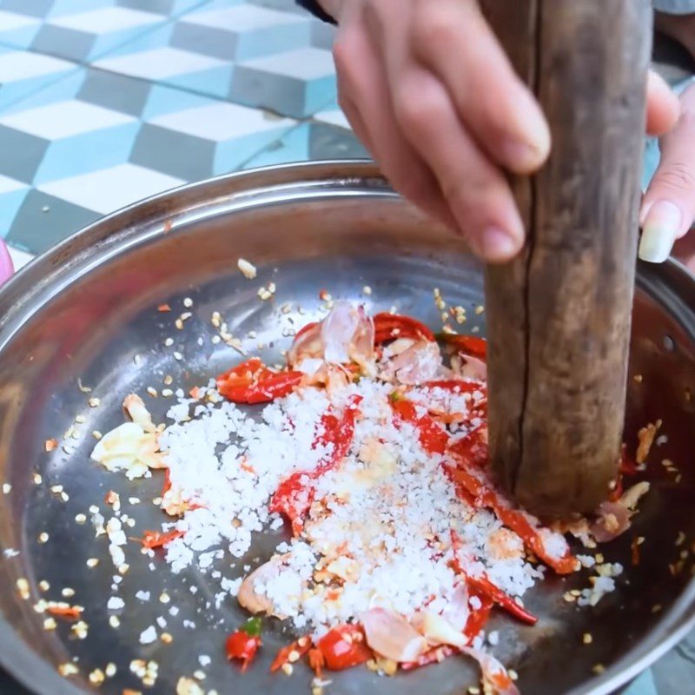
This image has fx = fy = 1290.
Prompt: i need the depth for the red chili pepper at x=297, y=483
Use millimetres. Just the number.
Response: 381

